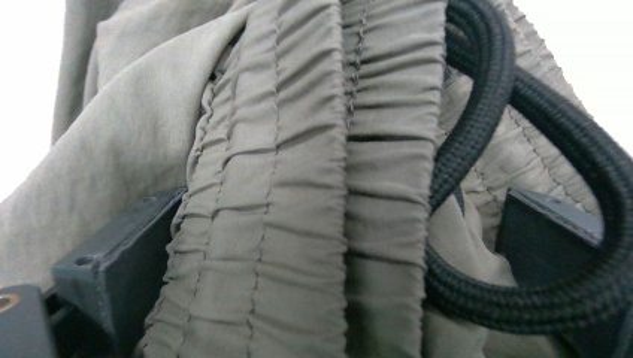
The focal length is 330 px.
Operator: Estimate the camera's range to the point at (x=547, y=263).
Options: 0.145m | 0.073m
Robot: 0.073m
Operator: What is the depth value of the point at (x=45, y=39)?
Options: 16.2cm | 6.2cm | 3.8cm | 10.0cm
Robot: 16.2cm
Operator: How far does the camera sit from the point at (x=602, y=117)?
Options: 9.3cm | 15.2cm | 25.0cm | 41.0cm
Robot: 15.2cm
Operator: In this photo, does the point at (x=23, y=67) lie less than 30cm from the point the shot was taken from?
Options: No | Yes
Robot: Yes
